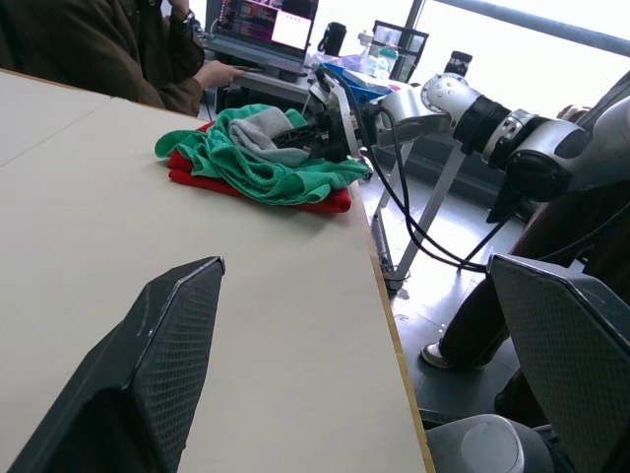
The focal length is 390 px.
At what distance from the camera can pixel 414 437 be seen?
244 millimetres

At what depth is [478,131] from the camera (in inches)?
16.47

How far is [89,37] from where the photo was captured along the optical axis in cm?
78.3

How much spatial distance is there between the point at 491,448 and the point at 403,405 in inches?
5.76

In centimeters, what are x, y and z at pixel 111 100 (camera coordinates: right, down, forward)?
(-31.3, -20.8, 58.8)

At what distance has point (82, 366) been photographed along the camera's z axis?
5.9 cm

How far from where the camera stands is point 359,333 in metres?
0.309

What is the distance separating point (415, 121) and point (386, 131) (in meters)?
0.036

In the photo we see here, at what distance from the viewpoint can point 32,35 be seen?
0.770m

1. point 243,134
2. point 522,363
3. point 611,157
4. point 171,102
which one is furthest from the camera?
point 171,102

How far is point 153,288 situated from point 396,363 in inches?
10.04

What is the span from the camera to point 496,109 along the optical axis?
0.410 meters

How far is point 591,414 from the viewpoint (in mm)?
67

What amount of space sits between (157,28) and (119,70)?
169 mm

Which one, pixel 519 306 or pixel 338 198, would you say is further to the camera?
pixel 338 198

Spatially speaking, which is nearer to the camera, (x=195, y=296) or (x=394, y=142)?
(x=195, y=296)

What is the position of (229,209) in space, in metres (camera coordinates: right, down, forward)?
(-0.090, -0.027, 0.410)

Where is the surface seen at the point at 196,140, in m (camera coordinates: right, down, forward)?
(-0.144, -0.115, 0.466)

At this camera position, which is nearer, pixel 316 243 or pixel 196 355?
pixel 196 355

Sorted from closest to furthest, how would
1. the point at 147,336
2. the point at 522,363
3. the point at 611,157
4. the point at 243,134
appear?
1. the point at 147,336
2. the point at 522,363
3. the point at 611,157
4. the point at 243,134

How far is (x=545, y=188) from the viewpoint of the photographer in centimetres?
37.1

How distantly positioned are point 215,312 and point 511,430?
35.0cm

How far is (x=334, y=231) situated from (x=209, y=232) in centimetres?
13.5
